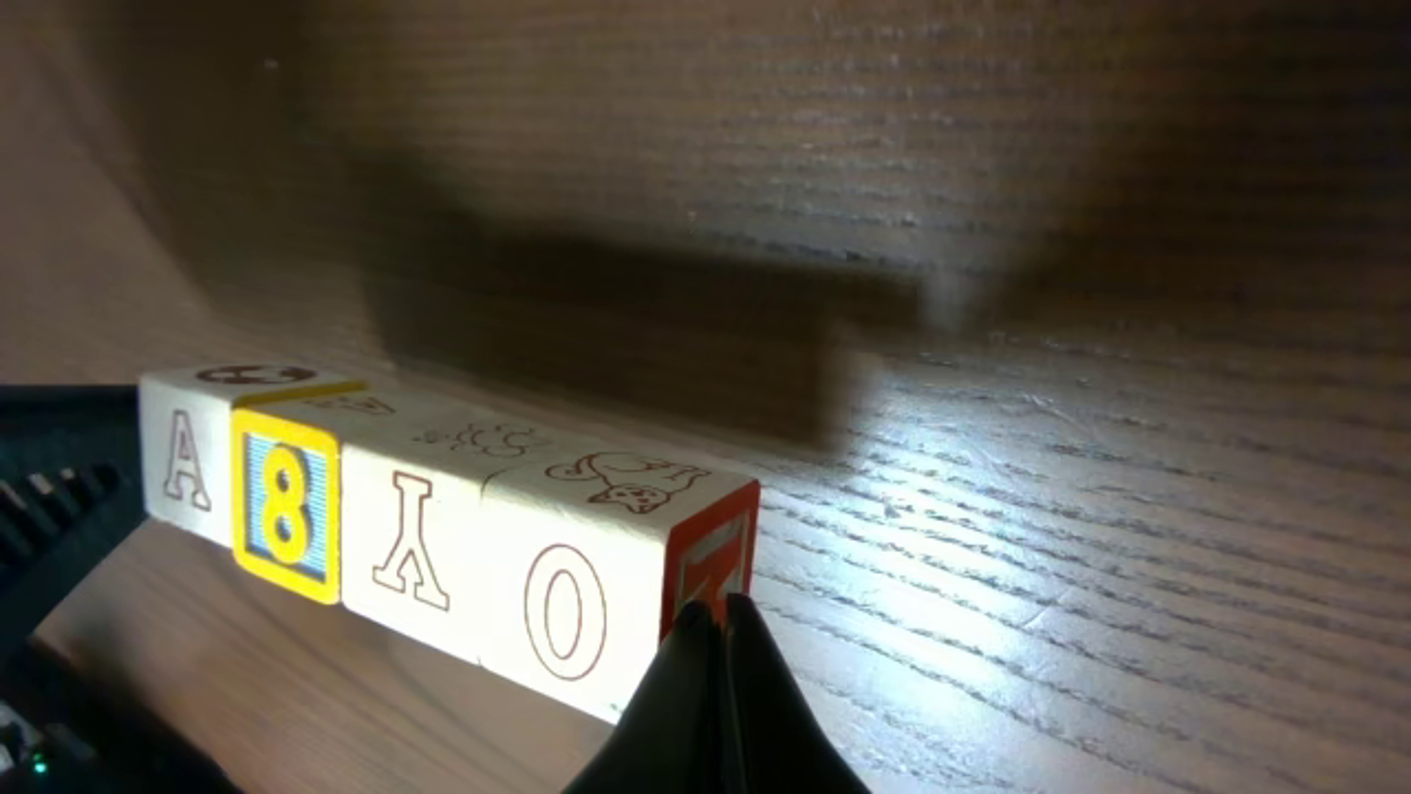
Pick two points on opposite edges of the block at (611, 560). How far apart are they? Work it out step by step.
Actual size ~ 3.7 cm
Edges: (580, 706), (634, 454)
Apparent size = sqrt((634 - 580)**2 + (706 - 454)**2) = 258 px
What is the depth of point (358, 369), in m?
0.190
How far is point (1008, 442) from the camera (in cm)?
11.5
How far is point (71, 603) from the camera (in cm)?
38.2
